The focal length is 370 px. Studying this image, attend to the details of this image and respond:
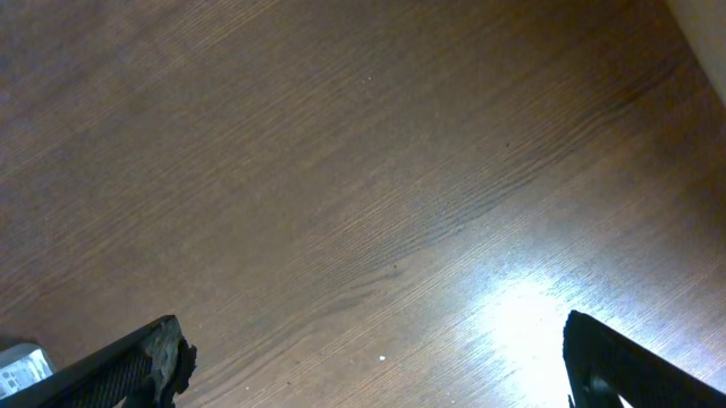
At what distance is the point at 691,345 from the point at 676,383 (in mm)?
444

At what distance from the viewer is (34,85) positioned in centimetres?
32.4

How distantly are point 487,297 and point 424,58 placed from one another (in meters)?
0.240

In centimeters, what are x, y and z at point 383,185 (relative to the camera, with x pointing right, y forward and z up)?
(2.3, 35.1, 1.6)

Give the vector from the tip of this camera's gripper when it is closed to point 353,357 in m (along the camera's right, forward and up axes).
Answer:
(-0.006, 0.258, -0.114)

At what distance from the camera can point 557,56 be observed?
14.14 inches

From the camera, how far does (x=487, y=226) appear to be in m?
0.359

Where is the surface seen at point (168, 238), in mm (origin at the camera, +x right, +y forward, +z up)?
(-176, 337, -33)

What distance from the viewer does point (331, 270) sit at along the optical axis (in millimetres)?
349

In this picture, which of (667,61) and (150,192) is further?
(667,61)

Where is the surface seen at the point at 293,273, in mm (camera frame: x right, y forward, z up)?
(-62, 346, -67)

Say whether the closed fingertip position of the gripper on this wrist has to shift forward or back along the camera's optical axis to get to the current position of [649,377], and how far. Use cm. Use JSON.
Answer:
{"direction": "back", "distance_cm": 2.9}

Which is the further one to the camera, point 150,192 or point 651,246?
point 651,246

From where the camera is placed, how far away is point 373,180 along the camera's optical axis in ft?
1.148

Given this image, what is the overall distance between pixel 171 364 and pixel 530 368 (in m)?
0.376

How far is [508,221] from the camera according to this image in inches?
14.19

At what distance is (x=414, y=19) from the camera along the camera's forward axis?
34.9 centimetres

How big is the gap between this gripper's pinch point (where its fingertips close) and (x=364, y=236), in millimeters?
256

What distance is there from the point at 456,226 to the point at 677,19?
30.4 cm

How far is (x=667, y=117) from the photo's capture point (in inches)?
14.48

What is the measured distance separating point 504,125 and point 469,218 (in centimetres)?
9.7

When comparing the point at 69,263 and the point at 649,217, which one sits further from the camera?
the point at 649,217

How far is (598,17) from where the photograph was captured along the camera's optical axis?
14.21 inches

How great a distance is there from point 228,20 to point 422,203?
248mm

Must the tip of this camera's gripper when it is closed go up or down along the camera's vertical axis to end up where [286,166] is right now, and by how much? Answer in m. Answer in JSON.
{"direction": "up", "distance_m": 0.069}
